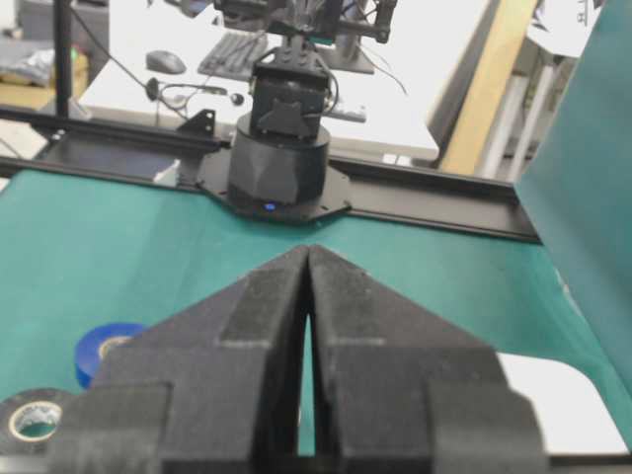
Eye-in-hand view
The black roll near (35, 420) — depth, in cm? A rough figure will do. 46cm
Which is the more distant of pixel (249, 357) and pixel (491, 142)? pixel (491, 142)
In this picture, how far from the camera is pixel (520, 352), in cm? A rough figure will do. 65cm
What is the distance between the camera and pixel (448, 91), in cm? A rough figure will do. 238cm
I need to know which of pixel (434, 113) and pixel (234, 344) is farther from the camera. pixel (434, 113)
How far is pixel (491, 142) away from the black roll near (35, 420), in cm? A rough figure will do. 233cm
